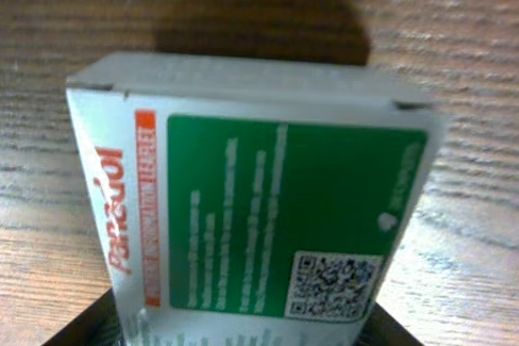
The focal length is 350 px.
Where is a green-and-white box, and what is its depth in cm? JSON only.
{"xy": [256, 159], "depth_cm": 4.7}
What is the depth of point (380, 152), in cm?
4.5
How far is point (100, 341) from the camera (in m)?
0.069
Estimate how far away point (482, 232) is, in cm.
8.2
